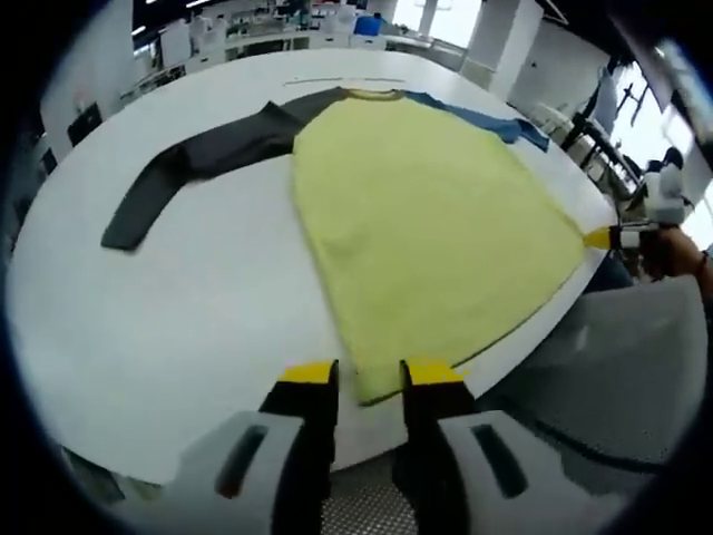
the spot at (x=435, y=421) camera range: 2.5 inches
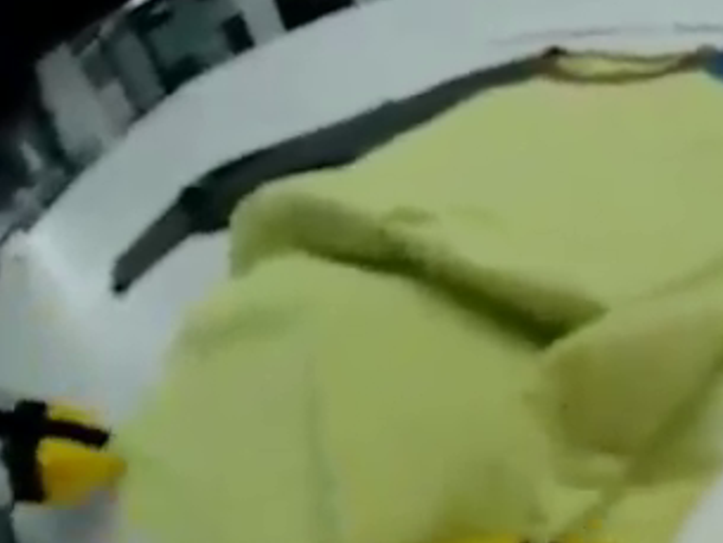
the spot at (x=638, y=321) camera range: 4.6 inches
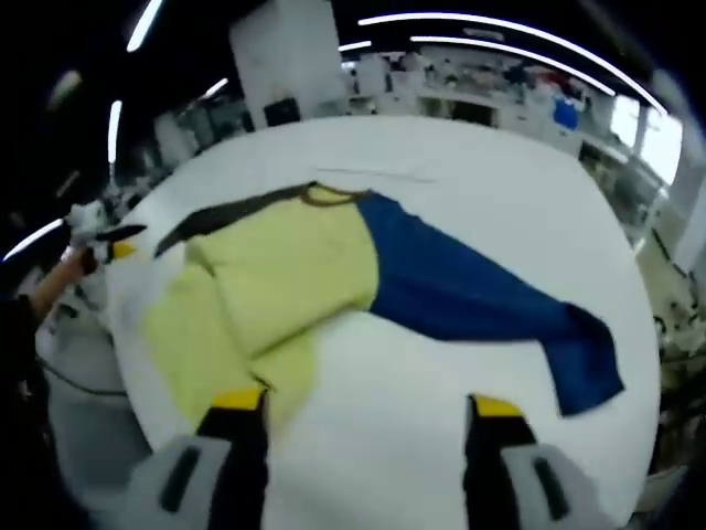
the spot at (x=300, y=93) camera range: 74.9 inches
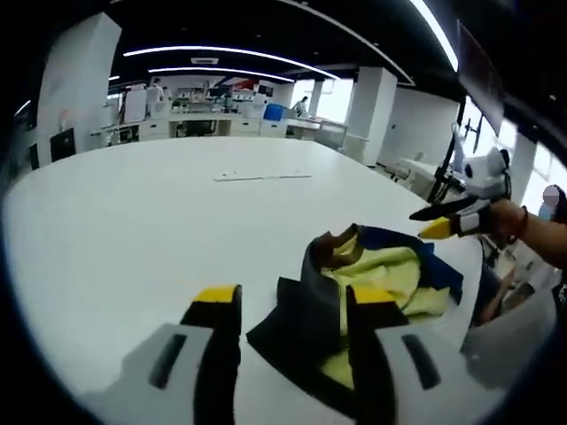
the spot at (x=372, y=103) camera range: 143.4 inches
